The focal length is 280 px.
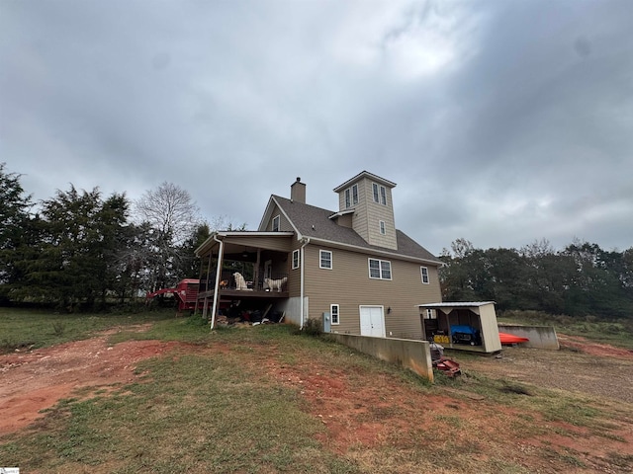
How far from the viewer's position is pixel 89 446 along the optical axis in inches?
133

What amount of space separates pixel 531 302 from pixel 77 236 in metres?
49.5

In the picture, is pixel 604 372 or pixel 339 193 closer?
pixel 604 372

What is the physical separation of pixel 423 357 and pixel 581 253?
55593 millimetres

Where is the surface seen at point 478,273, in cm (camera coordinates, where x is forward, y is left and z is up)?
(4241, -2491, -556)

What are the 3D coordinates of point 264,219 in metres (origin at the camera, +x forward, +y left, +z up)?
(18.05, 3.40, 1.13)

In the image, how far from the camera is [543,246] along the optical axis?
4331 cm

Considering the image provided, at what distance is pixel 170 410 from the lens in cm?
443

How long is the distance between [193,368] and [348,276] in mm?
9110

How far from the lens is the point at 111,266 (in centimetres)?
2072

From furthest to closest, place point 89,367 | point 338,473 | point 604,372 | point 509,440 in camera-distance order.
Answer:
1. point 604,372
2. point 89,367
3. point 509,440
4. point 338,473

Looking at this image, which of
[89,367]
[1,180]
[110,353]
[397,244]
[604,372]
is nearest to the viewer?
[89,367]

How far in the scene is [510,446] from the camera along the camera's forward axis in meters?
3.95

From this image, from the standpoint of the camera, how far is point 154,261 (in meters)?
22.2

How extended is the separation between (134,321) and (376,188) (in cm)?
1678

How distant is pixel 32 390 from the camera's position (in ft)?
18.4

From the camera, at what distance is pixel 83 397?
16.6 ft

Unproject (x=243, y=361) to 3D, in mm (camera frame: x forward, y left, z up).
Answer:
(7355, 1942, -3343)

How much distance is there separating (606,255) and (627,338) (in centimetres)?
3480

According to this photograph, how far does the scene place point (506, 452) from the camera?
3754mm

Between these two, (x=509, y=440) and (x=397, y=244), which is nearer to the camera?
(x=509, y=440)

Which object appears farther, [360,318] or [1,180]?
[1,180]

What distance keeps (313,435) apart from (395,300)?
1314 centimetres
